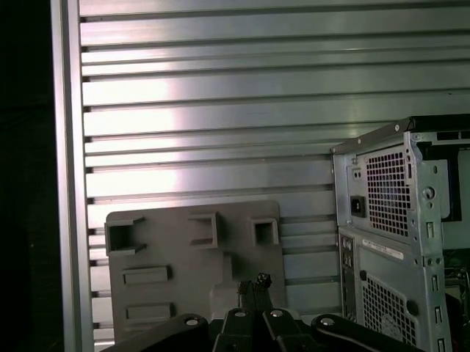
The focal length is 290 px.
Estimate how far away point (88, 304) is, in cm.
36.7
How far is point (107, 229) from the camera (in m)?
0.326
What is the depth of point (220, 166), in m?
0.377
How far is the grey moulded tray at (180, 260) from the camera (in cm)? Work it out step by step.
Physical span ≈ 21.7 cm
Edges: (110, 277), (282, 261)
Apparent span = √((282 − 110)² + (277 − 261)²) = 173 px
Distance from the camera = focal length × physical span ÷ apparent span = 290 × 21.7 ÷ 173 = 36.4 cm
